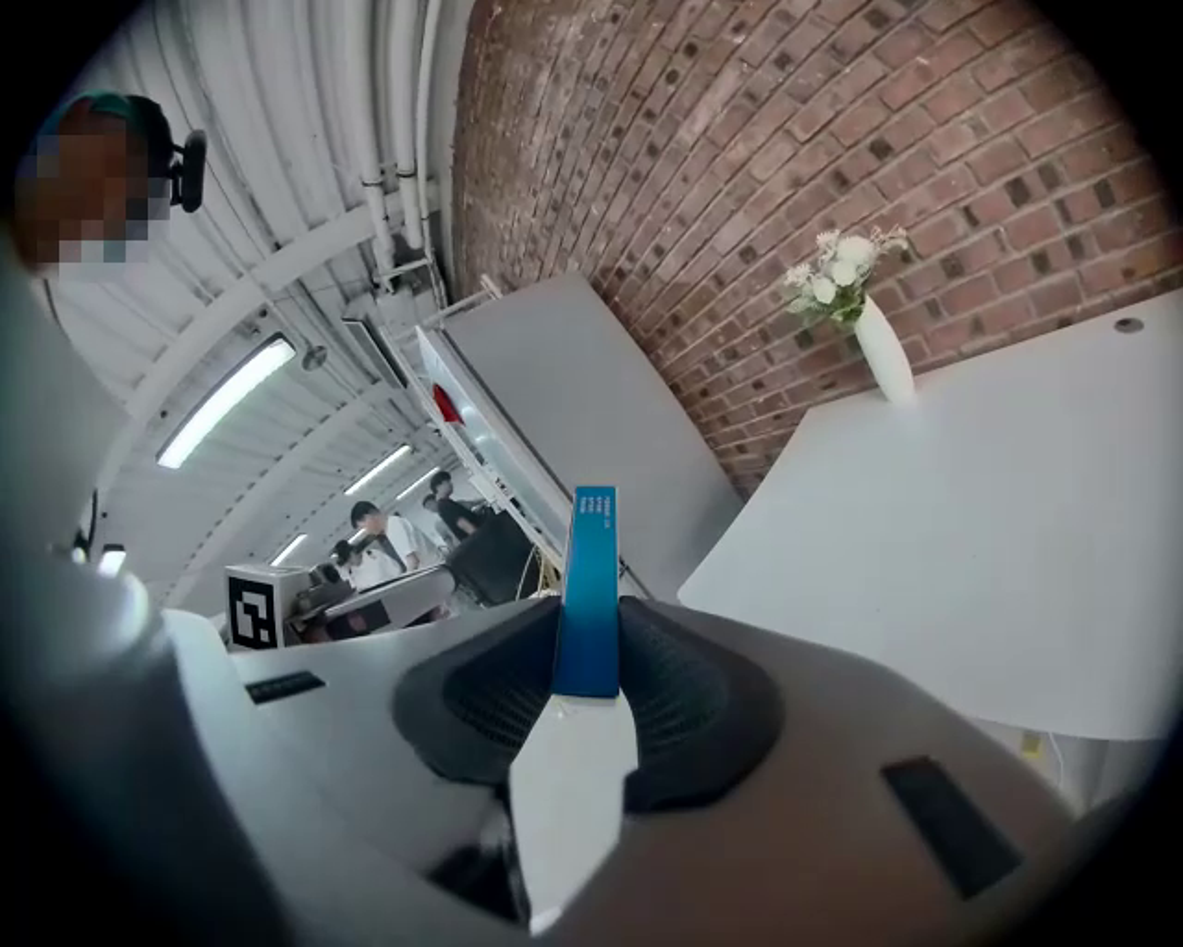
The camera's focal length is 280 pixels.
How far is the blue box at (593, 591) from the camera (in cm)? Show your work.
Actual size ≈ 2.0 cm
Edges: (564, 591), (616, 591)
Apparent size = 616 − 564 = 52 px
Distance from the camera = focal length × actual size / apparent size = 280 × 2.0 / 52 = 10.8 cm
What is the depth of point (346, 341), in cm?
190.4
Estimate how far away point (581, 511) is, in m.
0.13
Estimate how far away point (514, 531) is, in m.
1.63
